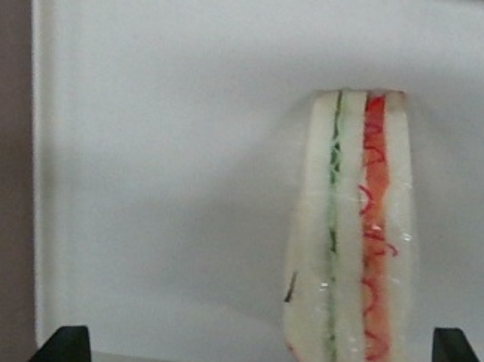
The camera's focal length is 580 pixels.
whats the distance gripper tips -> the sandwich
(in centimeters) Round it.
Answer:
9 cm.
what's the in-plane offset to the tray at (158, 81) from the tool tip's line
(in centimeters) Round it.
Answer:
Shift 7 cm to the left and 6 cm up.
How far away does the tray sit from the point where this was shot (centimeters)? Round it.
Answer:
30 cm or so.
